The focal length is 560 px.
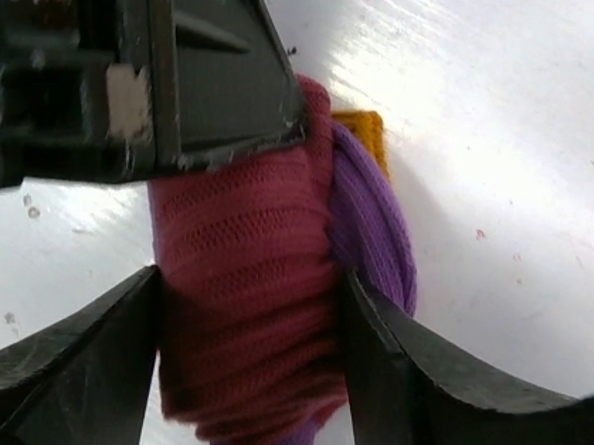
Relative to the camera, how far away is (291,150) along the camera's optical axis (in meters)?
0.141

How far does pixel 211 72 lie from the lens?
11.1cm

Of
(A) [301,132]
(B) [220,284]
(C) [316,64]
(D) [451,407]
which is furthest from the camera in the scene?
(C) [316,64]

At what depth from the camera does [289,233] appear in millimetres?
130

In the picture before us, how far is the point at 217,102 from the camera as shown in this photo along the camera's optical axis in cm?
11.4

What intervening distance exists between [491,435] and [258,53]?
0.334ft

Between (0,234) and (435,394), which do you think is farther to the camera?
(0,234)

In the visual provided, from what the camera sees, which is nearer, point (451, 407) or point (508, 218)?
point (451, 407)

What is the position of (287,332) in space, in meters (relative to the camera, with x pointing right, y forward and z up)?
(-0.002, 0.126, -0.025)

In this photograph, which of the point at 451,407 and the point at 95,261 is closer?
the point at 451,407

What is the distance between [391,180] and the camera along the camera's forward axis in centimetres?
17.1

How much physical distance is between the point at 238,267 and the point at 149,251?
0.069 meters

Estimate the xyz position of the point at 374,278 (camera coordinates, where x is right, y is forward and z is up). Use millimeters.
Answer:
(19, 141, -14)

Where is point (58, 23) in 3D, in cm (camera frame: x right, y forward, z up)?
(-2.7, 6.2, 2.3)

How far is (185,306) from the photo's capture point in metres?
0.127

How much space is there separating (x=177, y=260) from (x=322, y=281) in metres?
0.035

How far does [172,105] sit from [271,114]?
2.23 inches

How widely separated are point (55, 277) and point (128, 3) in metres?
0.143

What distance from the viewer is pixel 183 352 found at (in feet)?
0.414

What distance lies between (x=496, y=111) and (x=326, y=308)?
0.081 m

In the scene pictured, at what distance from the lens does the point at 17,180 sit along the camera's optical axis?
74 millimetres

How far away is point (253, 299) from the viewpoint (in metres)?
0.123

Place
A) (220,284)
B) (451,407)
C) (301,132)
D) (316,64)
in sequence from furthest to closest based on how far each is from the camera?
(316,64) > (301,132) > (220,284) > (451,407)
